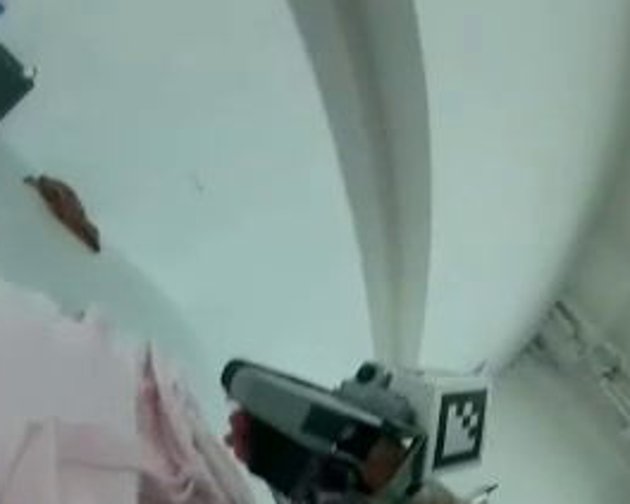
- the surface at (285, 280) camera distance: 117 cm
- the surface at (182, 201) camera distance: 80 cm
- the surface at (122, 252) camera distance: 76 cm
- the surface at (194, 34) camera distance: 63 cm
- the surface at (366, 395) camera distance: 27 cm
- the surface at (328, 53) camera distance: 82 cm
